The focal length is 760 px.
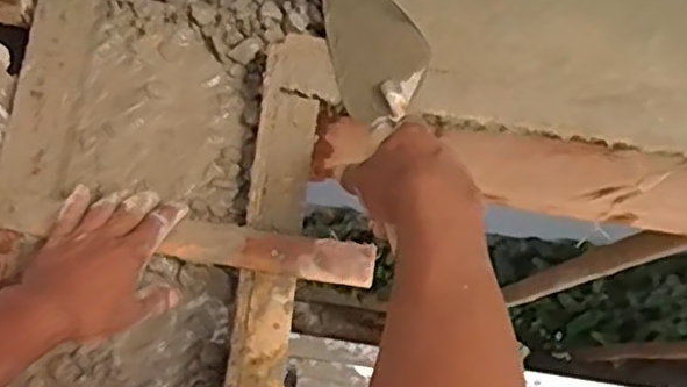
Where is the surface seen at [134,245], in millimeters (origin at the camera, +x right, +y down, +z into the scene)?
(-158, 39, 560)

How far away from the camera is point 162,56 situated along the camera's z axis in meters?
0.72

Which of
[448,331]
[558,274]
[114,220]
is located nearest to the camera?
[448,331]

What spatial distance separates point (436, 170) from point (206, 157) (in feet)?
0.90

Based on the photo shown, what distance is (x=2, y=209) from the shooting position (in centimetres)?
60.5

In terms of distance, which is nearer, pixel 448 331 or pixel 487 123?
pixel 448 331

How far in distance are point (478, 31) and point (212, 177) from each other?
0.28 m

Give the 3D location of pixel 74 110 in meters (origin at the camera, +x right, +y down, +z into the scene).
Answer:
(-0.240, -0.074, 0.667)

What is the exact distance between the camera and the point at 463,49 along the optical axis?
0.71 m

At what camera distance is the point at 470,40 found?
0.71 meters

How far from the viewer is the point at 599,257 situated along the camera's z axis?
177.9 centimetres

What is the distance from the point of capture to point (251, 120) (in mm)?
691

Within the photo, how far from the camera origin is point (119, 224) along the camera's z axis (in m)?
0.58

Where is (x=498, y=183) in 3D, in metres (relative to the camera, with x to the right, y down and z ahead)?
(0.178, -0.011, 0.917)

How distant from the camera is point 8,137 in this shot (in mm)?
643

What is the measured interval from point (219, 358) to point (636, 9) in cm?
49.5

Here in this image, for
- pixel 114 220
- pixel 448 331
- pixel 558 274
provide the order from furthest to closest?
1. pixel 558 274
2. pixel 114 220
3. pixel 448 331

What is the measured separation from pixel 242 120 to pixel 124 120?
4.27 inches

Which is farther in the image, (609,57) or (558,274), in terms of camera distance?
(558,274)

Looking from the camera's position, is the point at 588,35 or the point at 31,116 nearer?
the point at 31,116

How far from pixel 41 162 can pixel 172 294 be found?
6.59 inches

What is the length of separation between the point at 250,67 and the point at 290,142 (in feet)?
0.35

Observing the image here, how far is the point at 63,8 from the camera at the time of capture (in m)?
0.68
